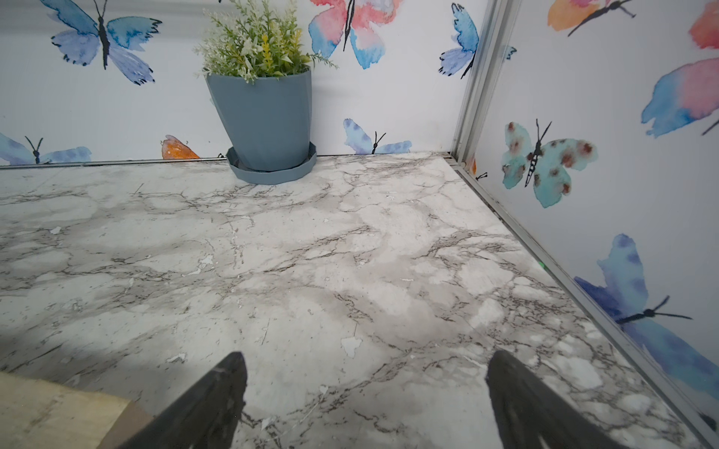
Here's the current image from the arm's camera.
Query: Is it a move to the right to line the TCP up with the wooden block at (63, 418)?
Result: no
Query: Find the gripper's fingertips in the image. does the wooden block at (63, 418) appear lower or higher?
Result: lower
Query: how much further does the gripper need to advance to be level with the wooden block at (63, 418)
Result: 0.5 cm
